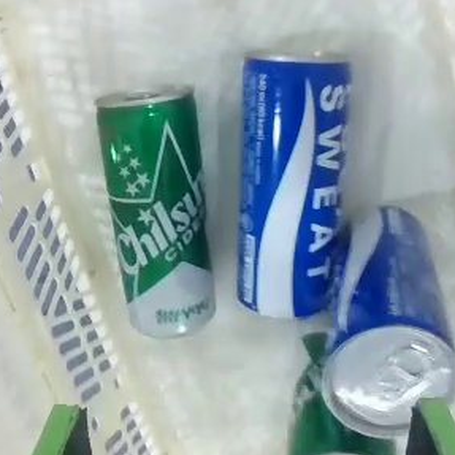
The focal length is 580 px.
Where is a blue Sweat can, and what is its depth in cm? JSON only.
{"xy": [294, 181], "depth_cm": 25.9}
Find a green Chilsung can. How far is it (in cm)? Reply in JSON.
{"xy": [152, 230], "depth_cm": 28.8}
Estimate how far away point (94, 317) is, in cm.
35.3
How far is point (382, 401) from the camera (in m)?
0.21
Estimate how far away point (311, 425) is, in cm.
24.3
